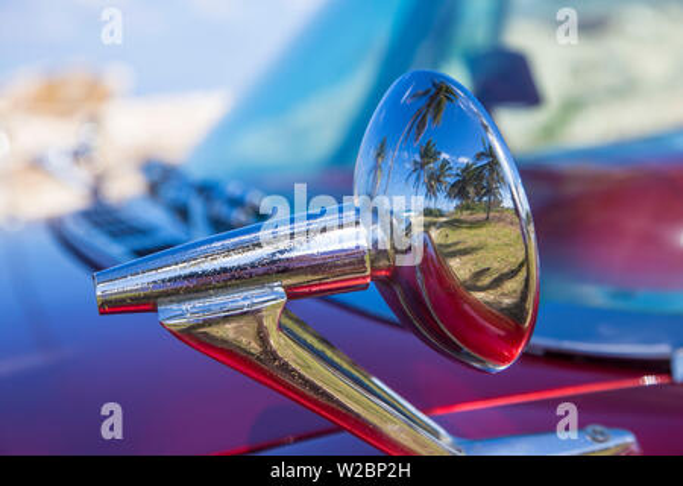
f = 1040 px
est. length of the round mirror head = 4.6 inches
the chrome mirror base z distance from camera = 17.3 inches
